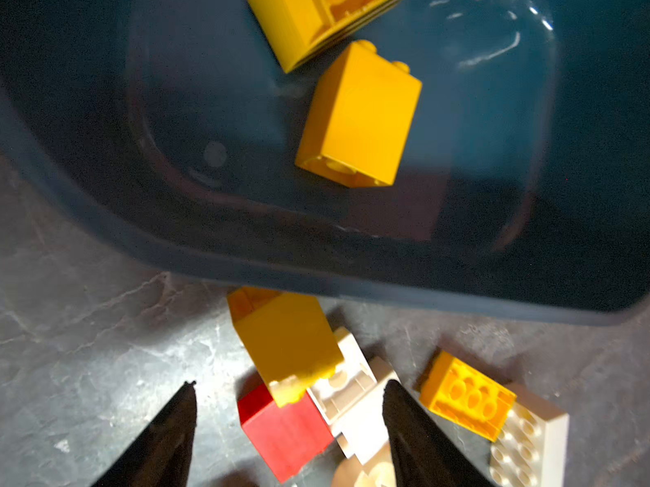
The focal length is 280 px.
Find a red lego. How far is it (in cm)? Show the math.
Position in the image: (284, 435)
Endpoints: (258, 387), (309, 461)
Size in the image = √((309 - 258)² + (461 - 387)²) = 90 px
Physical size ≈ 4.1 cm
Depth = focal length × physical size / size in the image = 280 × 4.1 / 90 = 12.8 cm
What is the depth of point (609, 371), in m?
0.23
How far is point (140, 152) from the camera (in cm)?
10.1
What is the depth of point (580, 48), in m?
0.15
